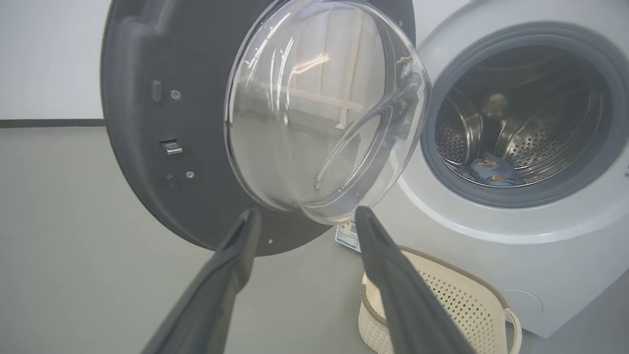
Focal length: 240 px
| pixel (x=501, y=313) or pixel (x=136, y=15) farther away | pixel (x=501, y=313) |
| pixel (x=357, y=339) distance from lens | 49.9 centimeters |
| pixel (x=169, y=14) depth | 15.8 centimeters |
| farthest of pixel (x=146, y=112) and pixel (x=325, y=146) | pixel (x=325, y=146) |
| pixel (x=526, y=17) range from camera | 34.2 centimeters |
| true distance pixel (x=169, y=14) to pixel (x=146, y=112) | 6.9 centimeters |
